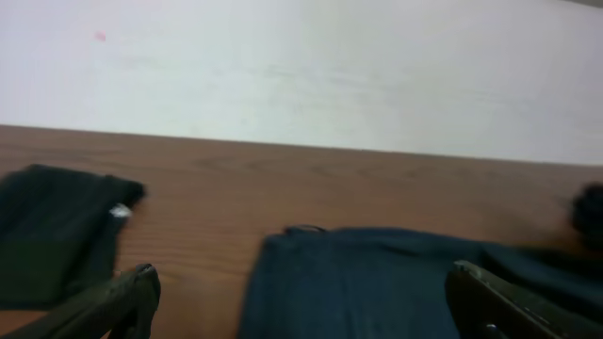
Relative position in the image: is the black garment at (x=52, y=231) right or left of the navy cloth at (x=358, y=282)?
left

Which vertical direction in the frame gets the black garment at (x=52, y=231) over to the navy cloth at (x=358, y=282)?
down

